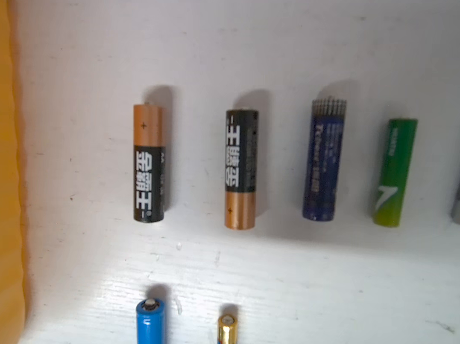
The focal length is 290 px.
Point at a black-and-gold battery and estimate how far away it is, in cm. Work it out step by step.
Location: (240, 119)
Endpoints: (225, 168), (256, 169)
Size in the image = sqrt((256 - 225)^2 + (169 - 168)^2) = 31 px
True size ≈ 1.3 cm
Distance = focal length * true size / size in the image = 290 * 1.3 / 31 = 12.2 cm
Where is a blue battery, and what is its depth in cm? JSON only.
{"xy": [152, 306], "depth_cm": 14.0}
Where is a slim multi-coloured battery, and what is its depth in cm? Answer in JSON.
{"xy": [399, 126], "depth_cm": 11.5}
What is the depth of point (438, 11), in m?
0.113
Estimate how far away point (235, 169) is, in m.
0.118
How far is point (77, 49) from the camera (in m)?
0.126
